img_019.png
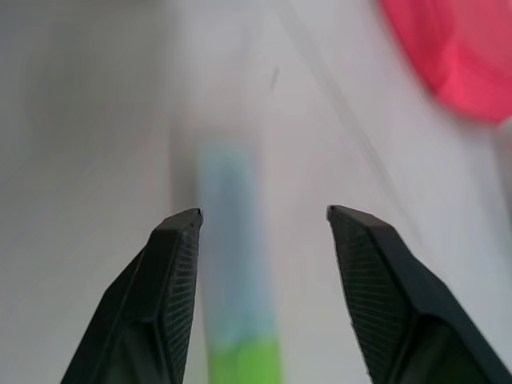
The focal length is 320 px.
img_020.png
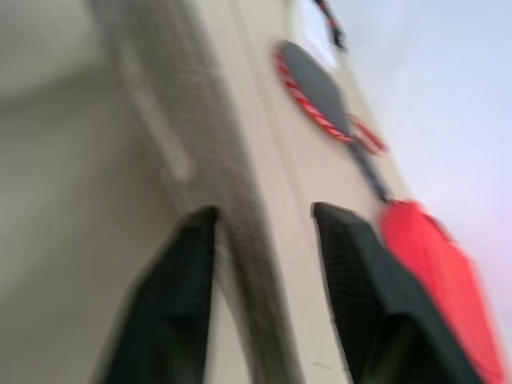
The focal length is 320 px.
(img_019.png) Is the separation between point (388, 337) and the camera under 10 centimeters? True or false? true
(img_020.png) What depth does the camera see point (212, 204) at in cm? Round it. 8 centimeters
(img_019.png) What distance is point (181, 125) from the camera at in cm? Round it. 15 centimeters
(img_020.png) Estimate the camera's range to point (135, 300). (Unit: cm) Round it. 6 centimeters
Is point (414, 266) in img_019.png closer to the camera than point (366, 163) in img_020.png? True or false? true
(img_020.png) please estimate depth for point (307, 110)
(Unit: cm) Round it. 39 centimeters
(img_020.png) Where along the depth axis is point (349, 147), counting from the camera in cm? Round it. 45 centimeters
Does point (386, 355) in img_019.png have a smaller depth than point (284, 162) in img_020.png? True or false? true
